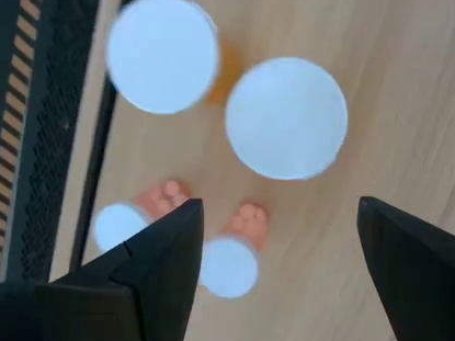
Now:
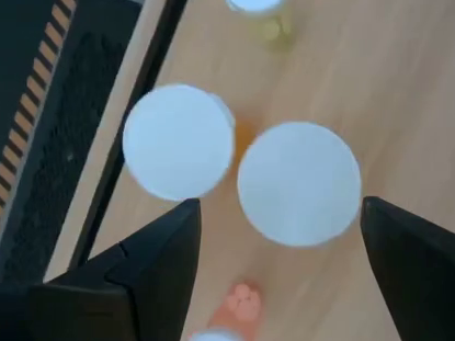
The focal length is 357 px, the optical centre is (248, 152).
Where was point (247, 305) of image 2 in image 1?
[254, 222]
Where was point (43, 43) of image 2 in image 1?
[20, 18]
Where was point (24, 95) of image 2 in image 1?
[12, 75]
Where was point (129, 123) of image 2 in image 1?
[113, 39]
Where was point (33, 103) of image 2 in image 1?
[21, 82]
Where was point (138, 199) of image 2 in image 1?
[135, 136]
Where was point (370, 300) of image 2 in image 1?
hidden
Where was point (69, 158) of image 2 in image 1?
[66, 127]
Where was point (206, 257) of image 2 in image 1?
[209, 183]
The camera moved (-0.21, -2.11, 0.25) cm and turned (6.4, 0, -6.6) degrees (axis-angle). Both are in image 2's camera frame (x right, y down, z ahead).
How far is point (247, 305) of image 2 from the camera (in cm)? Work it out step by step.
In image 1: (254, 222)
Lens distortion: small
Without the rotation = (254, 222) rotated by (-6.4, 0, 6.6) degrees = (244, 265)
Parallax in y = 265 - 305 = -40 px
Pixels from centre = 265 - 152 = 113 px
Depth = (focal length * move down - pixels from centre * move ahead) / parallax = (357 * (-2.11) - 113 * 0.25) / (-40) = (-753.27 - 28.25) / (-40) = -781.52 / (-40) = 19.5 cm
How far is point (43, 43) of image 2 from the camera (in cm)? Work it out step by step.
In image 1: (20, 18)
Lens distortion: small
Without the rotation = (20, 18) rotated by (-6.4, 0, 6.6) degrees = (43, 38)
Parallax in y = 38 - 43 = -5 px, too small to triangulate
Estimated depth ≈ 118.4 cm
